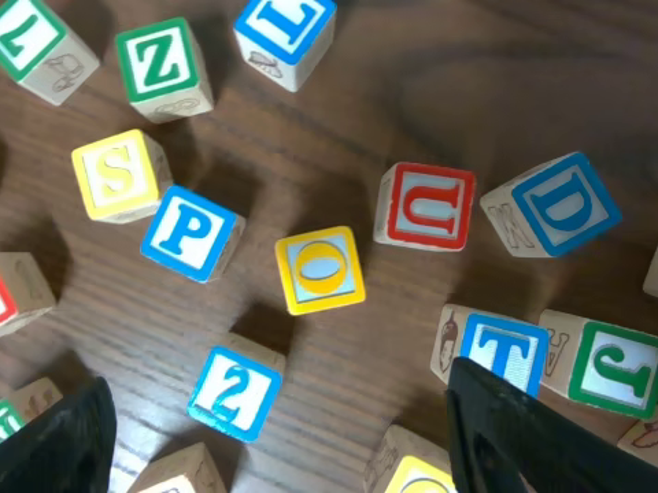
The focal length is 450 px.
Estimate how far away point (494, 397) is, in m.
0.076
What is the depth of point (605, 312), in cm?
18.8
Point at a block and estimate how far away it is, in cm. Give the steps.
Location: (550, 210)
Edge pixels: (529, 171), (572, 248)
Span in the image = √((572 − 529)² + (248 − 171)²) = 88 px
Physical span ≈ 3.2 cm
Depth = focal length × physical span / span in the image = 450 × 3.2 / 88 = 16.4 cm
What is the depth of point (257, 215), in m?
0.202
